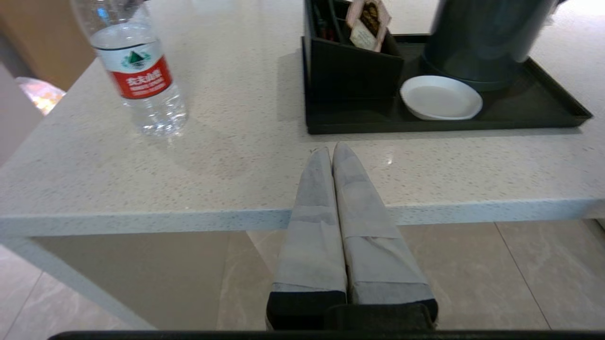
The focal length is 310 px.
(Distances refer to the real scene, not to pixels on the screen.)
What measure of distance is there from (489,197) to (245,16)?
0.565 metres

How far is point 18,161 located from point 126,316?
33.8 cm

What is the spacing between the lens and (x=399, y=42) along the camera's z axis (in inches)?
20.78

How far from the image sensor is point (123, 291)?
1.679ft

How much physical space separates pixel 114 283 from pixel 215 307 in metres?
0.611

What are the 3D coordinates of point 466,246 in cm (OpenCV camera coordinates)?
(63.6, 29.1, 119.1)

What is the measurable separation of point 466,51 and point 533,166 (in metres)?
0.177

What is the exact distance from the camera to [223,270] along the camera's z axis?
113.8 cm

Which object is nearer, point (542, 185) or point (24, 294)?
point (542, 185)

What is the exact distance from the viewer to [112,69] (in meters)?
0.296

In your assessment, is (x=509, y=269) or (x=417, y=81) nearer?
(x=417, y=81)

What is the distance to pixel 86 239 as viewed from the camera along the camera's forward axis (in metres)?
0.431

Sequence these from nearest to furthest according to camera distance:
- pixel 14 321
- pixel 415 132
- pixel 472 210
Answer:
pixel 472 210, pixel 415 132, pixel 14 321

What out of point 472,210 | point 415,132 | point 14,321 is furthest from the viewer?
point 14,321

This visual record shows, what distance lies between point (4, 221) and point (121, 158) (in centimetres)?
12.4

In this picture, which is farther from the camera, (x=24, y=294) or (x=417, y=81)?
(x=24, y=294)

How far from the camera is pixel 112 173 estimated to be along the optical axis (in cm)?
34.1

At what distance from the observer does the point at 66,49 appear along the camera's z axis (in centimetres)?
179.5

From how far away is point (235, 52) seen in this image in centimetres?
52.4

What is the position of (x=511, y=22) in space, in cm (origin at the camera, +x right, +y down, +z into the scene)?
(25.4, -18.3, 37.2)

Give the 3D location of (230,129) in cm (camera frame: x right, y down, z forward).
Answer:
(-9.2, -5.4, 38.8)

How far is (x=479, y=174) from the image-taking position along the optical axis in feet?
1.088

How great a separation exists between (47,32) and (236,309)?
181.0 cm
